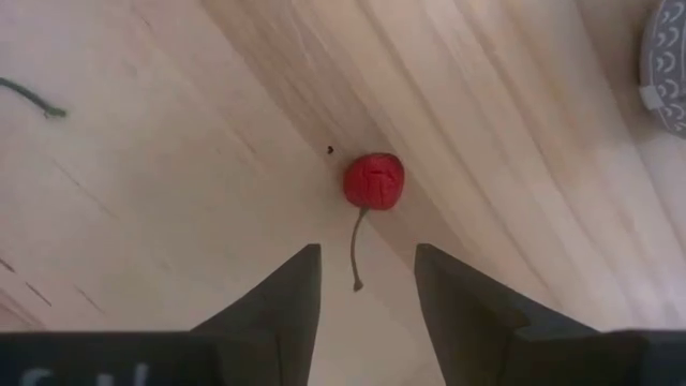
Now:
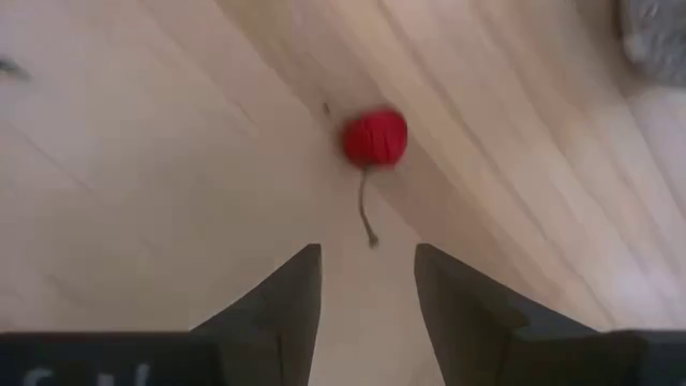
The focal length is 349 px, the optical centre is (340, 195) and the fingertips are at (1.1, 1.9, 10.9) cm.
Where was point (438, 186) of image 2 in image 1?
[432, 223]
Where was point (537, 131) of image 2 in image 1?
[537, 172]
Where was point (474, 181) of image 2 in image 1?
[467, 218]
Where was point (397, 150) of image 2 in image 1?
[391, 197]
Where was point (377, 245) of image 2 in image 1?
[362, 289]
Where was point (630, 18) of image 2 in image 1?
[648, 70]
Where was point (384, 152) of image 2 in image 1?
[378, 198]
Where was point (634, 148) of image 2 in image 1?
[638, 189]
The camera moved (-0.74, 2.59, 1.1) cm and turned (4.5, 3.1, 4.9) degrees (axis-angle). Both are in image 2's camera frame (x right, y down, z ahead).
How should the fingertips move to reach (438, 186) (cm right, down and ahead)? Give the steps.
In image 1: (432, 223)
Lens distortion: small
Corrected for the turn = (432, 223) rotated by (-4.5, -3.1, -4.9) degrees = (416, 243)
Shift in y = 243 - 186 = 57 px
Pixels from centre = 243 - 195 = 48 px
Depth = (focal length * move down - pixels from centre * move ahead) / shift = (349 * 2.59 - 48 * 1.1) / 57 = (903.91 - 52.8) / 57 = 851.11 / 57 = 14.9 cm
Right of the camera = (x - centre x) * depth / focal length = (438 - 340) * 14.9 / 349 = 4.2 cm
Down from the camera = (y - centre y) * depth / focal length = (186 - 195) * 14.9 / 349 = -0.4 cm
Offset = (right, down, depth) - fingertips = (4.2, -0.4, 14.9) - (1.1, 1.9, 10.9) = (3.1, -2.3, 4.0) cm
Would the fingertips close on that exact spot? no
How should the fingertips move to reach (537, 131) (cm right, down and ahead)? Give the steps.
In image 1: (537, 172)
Lens distortion: small
Corrected for the turn = (537, 172) rotated by (-4.5, -3.1, -4.9) degrees = (511, 184)
Shift in y = 184 - 131 = 53 px
Pixels from centre = 184 - 195 = -11 px
Depth = (focal length * move down - pixels from centre * move ahead) / shift = (349 * 2.59 - (-11) * 1.1) / 53 = (903.91 - (-12.1)) / 53 = 916.01 / 53 = 17.3 cm
Right of the camera = (x - centre x) * depth / focal length = (537 - 340) * 17.3 / 349 = 9.8 cm
Down from the camera = (y - centre y) * depth / focal length = (131 - 195) * 17.3 / 349 = -3.2 cm
Offset = (right, down, depth) - fingertips = (9.8, -3.2, 17.3) - (1.1, 1.9, 10.9) = (8.7, -5.1, 6.4) cm
Would the fingertips close on that exact spot? no
